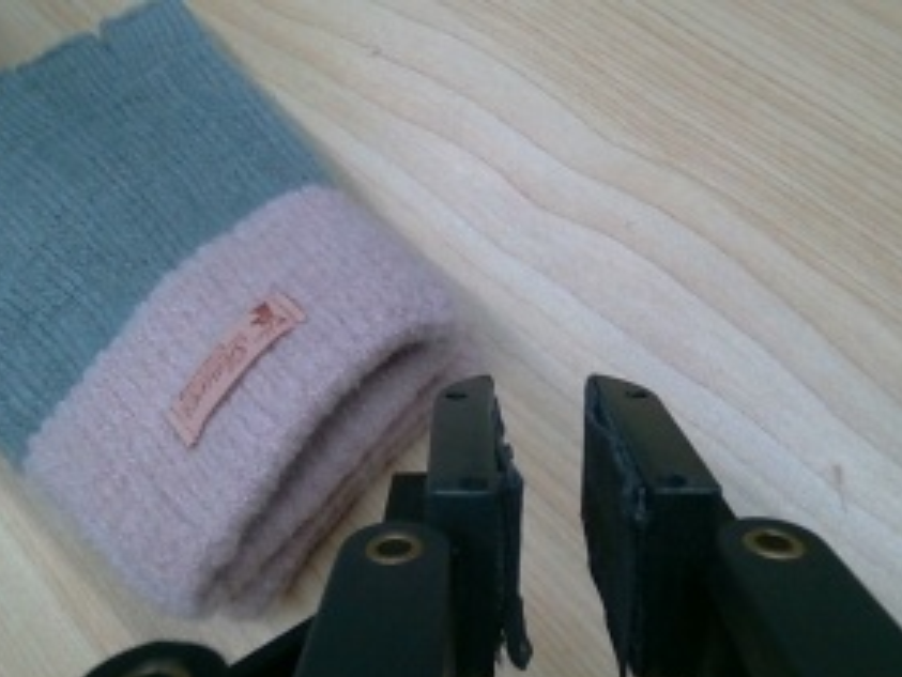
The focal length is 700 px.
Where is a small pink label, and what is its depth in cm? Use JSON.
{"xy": [271, 319], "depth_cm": 13.5}
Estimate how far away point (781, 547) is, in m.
0.070
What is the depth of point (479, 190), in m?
0.182
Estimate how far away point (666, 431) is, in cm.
8.5
